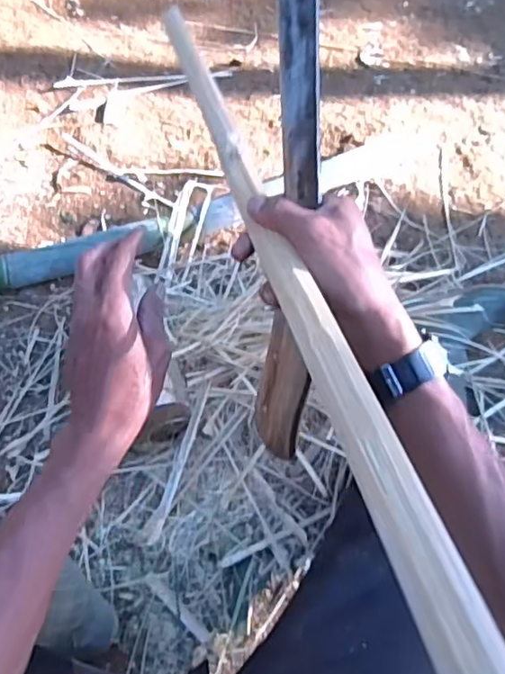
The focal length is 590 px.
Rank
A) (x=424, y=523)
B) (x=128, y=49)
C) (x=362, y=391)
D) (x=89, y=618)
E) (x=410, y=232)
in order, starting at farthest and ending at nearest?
(x=128, y=49) → (x=410, y=232) → (x=89, y=618) → (x=362, y=391) → (x=424, y=523)

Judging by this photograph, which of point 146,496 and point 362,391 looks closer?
point 362,391

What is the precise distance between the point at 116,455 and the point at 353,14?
78.64 inches

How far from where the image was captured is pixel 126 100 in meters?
1.529

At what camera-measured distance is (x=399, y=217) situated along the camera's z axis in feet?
4.365

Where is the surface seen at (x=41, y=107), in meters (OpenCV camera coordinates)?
(-0.569, -0.627, 1.507)

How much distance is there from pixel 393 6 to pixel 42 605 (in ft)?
7.125

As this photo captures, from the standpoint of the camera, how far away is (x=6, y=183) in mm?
1358

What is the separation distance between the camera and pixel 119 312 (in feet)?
1.288

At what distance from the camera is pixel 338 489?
92.1 cm

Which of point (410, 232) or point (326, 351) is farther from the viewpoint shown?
point (410, 232)

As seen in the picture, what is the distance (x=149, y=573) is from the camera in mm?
869

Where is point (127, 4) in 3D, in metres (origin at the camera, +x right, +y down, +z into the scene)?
(-0.425, -1.134, 1.854)

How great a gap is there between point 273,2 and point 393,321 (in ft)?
6.101

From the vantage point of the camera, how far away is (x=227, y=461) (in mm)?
927

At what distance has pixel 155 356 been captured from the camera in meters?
0.408

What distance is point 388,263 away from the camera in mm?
1230

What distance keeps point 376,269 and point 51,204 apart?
3.708 ft

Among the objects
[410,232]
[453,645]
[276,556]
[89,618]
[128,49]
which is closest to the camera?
[453,645]

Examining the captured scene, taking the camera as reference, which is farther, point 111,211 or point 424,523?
point 111,211

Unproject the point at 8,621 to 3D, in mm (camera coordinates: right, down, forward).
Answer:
(-138, 157, 354)

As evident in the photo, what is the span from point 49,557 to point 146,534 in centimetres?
55.0

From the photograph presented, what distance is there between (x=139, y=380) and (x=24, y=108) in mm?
1386
